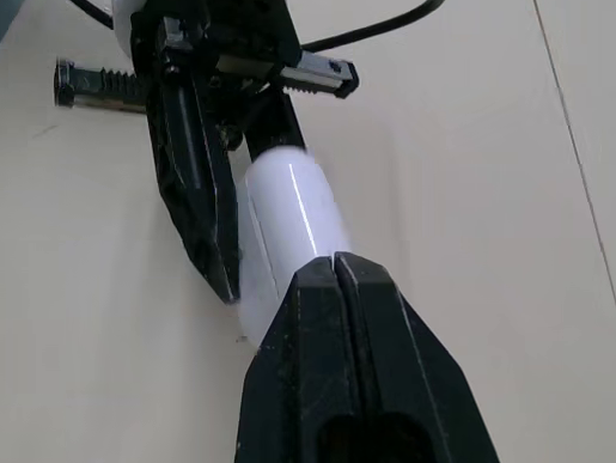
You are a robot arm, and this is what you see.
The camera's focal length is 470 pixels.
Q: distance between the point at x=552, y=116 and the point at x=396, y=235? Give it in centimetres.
18.1 centimeters
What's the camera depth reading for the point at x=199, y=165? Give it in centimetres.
12.9 centimeters
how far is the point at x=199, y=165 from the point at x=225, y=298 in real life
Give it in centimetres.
3.8 centimeters
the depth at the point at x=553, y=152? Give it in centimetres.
33.9 centimeters
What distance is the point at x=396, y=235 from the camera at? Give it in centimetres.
27.2 centimeters
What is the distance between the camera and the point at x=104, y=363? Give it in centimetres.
19.9 centimeters
